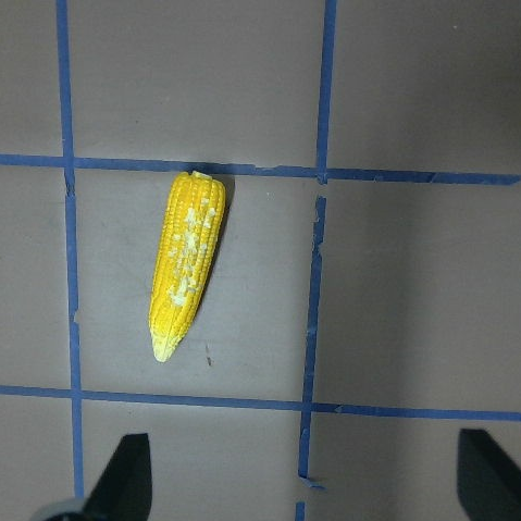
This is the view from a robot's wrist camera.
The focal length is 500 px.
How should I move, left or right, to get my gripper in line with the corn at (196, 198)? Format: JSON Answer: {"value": "left"}
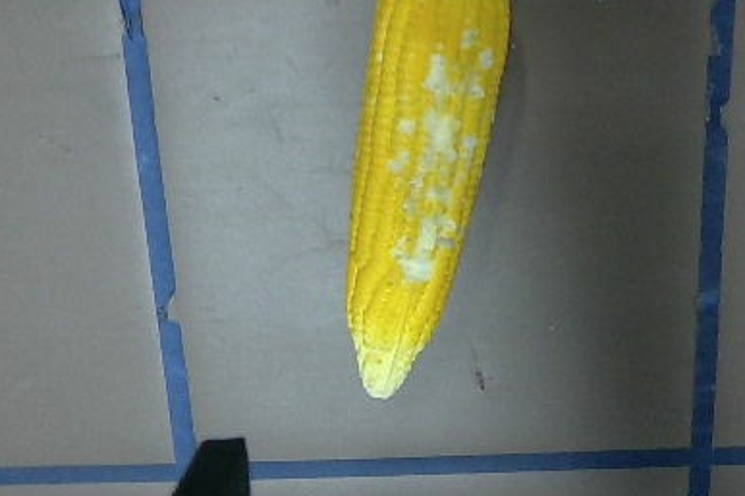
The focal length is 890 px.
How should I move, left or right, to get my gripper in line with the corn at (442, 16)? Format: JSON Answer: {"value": "left"}
